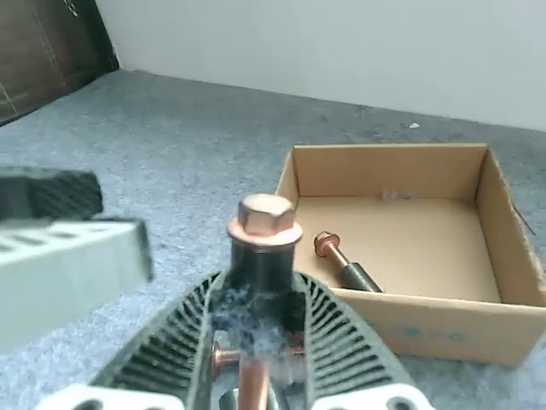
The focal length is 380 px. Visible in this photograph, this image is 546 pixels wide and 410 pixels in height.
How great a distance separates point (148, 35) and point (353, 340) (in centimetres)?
66.0

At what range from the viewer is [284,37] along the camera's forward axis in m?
0.49

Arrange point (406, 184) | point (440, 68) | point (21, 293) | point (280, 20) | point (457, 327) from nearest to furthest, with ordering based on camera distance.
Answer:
1. point (21, 293)
2. point (457, 327)
3. point (406, 184)
4. point (440, 68)
5. point (280, 20)

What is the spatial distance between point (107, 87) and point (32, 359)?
1.701 feet

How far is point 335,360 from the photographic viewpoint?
0.09 m

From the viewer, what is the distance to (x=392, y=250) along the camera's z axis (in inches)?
11.43

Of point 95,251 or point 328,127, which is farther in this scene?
point 328,127

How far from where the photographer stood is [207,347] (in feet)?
0.31

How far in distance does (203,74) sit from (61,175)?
55.6 centimetres

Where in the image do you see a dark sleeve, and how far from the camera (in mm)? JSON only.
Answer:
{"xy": [259, 264], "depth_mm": 100}

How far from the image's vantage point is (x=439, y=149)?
0.993 ft

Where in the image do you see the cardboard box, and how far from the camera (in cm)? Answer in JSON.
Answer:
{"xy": [444, 330], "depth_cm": 20.8}

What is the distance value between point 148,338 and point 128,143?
44.2 centimetres

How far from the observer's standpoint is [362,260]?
28.5 centimetres

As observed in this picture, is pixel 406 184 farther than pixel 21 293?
Yes

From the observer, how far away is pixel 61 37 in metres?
0.65

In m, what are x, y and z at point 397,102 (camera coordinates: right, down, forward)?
(0.135, -0.123, 0.460)

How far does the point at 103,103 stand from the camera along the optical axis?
60.2cm

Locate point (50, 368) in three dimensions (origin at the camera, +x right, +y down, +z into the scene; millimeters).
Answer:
(-151, 106, 250)

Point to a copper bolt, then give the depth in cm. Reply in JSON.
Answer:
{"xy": [266, 217], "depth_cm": 9.8}
